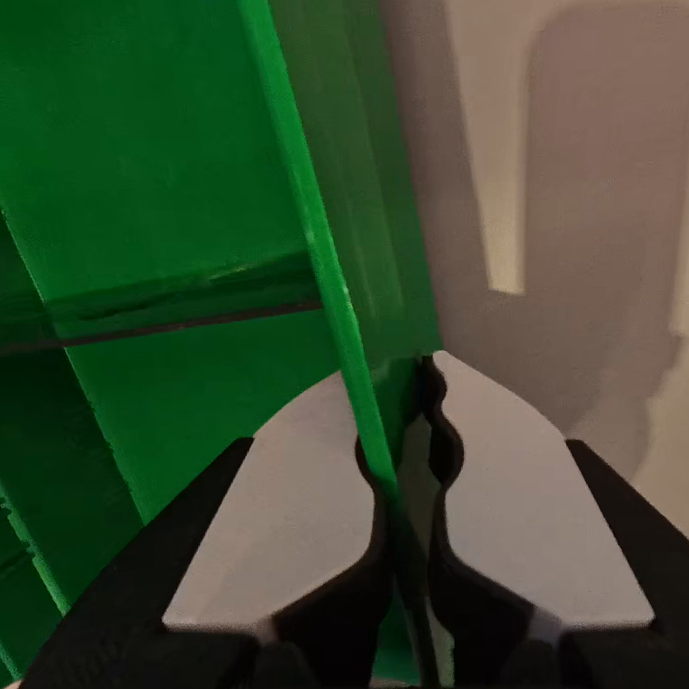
The distance between the lens and the spot at pixel (x=261, y=278) is 6 inches.
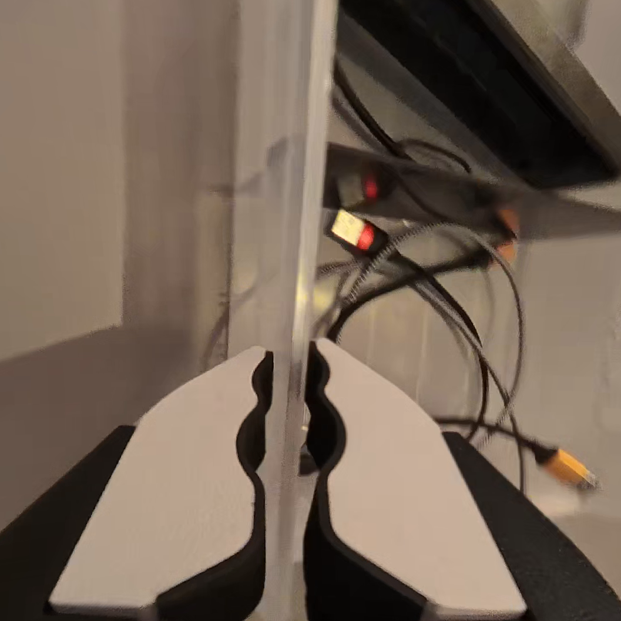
The distance between the lens and the spot at pixel (x=598, y=221) is 10 inches.
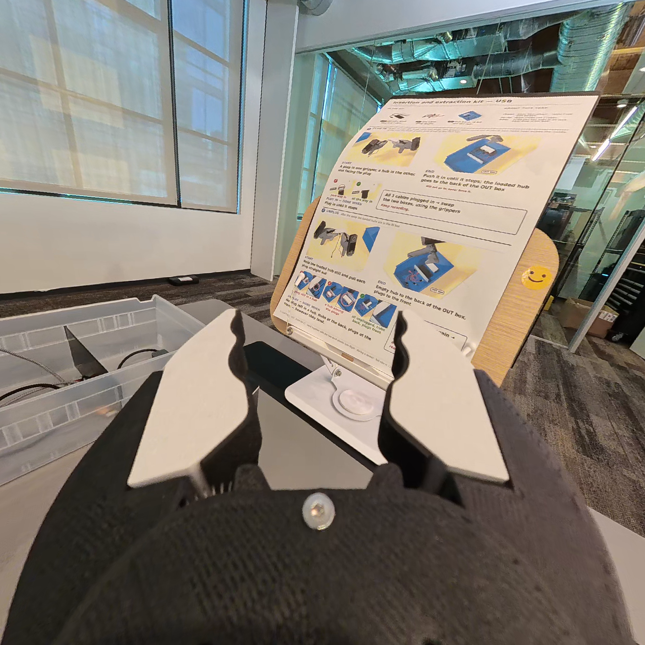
The distance between the lens and the instruction sheet near (x=436, y=216) is 13 inches.
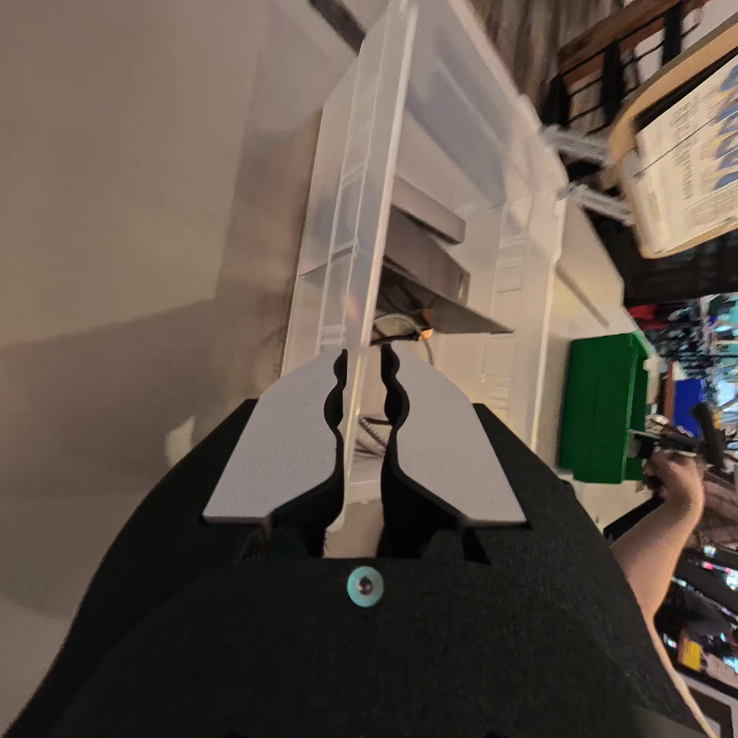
The distance between the lens and the spot at pixel (x=612, y=196) is 132 inches.
